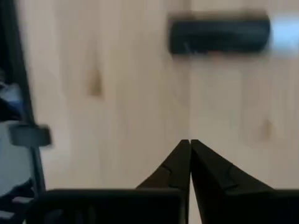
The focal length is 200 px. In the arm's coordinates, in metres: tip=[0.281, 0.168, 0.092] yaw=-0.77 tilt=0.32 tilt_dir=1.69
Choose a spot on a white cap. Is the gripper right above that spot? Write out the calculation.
White cap: at (287, 35)
Where the gripper would land: (203, 118)
Offset right in the image ≈ 0.068 m
Offset up in the image ≈ 0.075 m
Image right, in the arm's axes = (cos(yaw), sin(yaw)) = (cos(-0.77), sin(-0.77)) = (0.718, -0.696)
Image up, in the arm's axes = (-sin(yaw), cos(yaw)) = (0.696, 0.718)
Move = offset right × image right + offset up × image up = 0.068 × (0.718, -0.696) + 0.075 × (0.696, 0.718) = (0.101, 0.007) m
Target = tip + move = (0.281, 0.168) + (0.101, 0.007) = (0.382, 0.175) m
Length of the move = √(0.101² + 0.007²) = 0.101 m
Lined up (within 0.02 m)? 0.101 ≥ 0.02, so no
